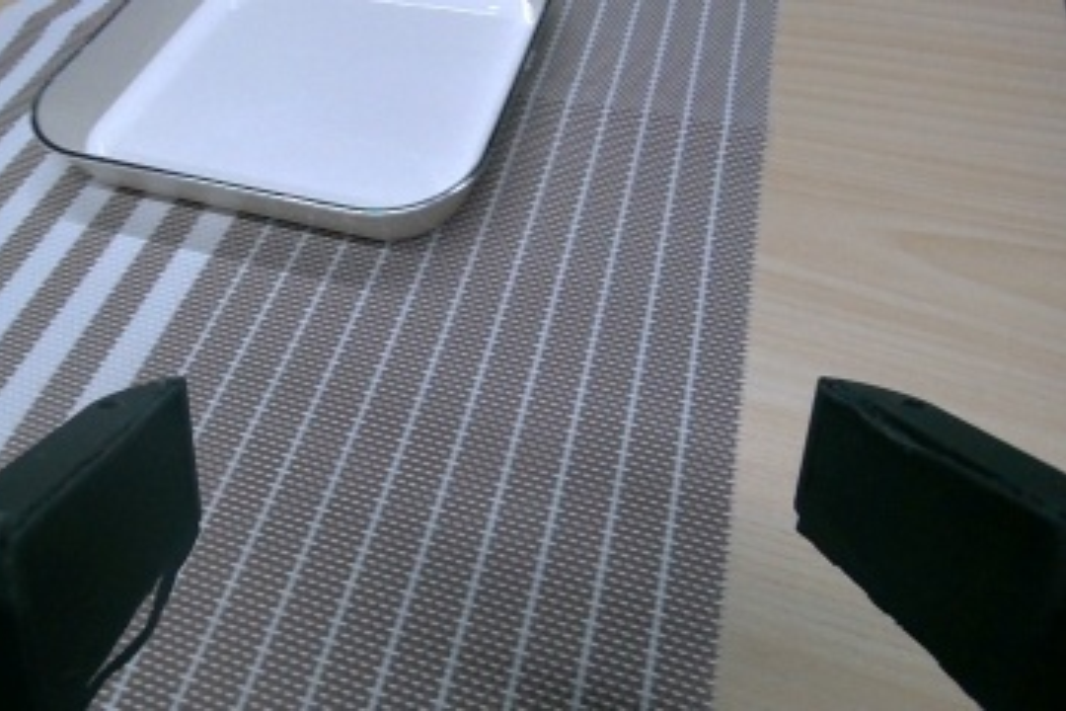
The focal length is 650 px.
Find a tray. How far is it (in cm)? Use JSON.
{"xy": [303, 90], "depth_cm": 22.8}
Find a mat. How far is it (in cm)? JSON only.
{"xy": [466, 490], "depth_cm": 14.9}
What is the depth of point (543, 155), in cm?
20.5
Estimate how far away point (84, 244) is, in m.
0.20
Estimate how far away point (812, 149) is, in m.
0.20
